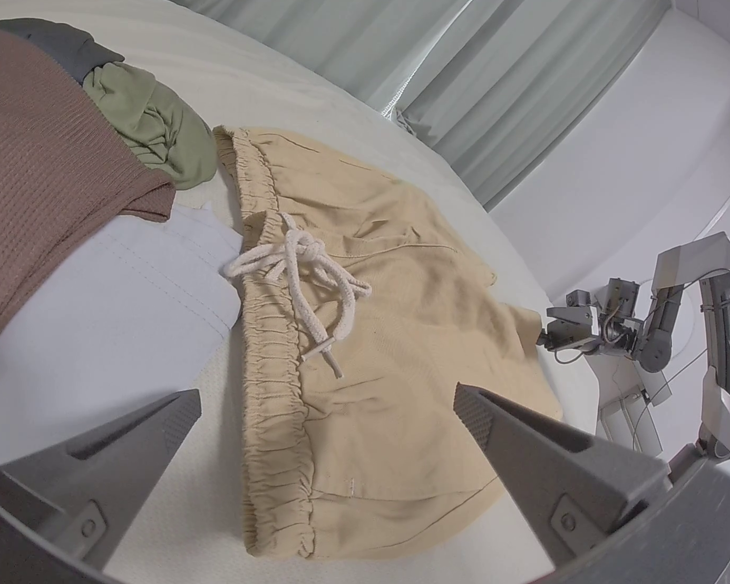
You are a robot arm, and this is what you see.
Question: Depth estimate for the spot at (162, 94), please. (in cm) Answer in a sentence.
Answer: Seen from the camera, the spot at (162, 94) lies at a depth of 13.6 cm.

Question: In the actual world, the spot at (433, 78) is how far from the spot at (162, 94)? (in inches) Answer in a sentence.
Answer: The 3D distance between the spot at (433, 78) and the spot at (162, 94) comes to 54.9 in.

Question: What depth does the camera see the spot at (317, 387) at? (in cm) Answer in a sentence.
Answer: From where the picture was taken, the spot at (317, 387) is about 14.5 cm away.

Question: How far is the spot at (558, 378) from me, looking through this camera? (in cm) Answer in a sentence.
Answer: Seen from the camera, the spot at (558, 378) lies at a depth of 50.0 cm.

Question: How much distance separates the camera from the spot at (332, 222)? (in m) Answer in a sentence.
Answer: In camera coordinates, the spot at (332, 222) has a depth of 0.229 m.

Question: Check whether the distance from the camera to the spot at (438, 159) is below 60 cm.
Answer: nope

